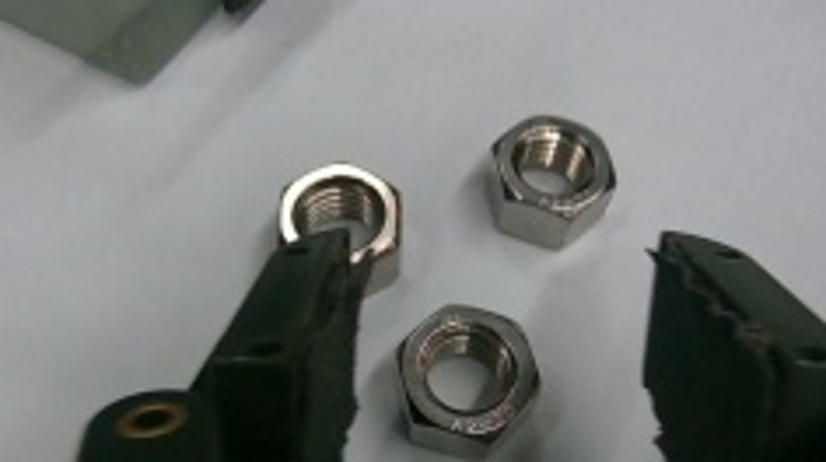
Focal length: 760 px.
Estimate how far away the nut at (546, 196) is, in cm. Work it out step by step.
Actual span ≈ 2.3 cm
Edges: (535, 243), (566, 121)
Apparent span = √((566 - 535)² + (243 - 121)²) = 126 px
Distance from the camera = focal length × actual span / apparent span = 760 × 2.3 / 126 = 13.9 cm
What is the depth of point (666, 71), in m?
0.163
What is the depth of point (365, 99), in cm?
15.4
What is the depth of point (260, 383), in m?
0.069
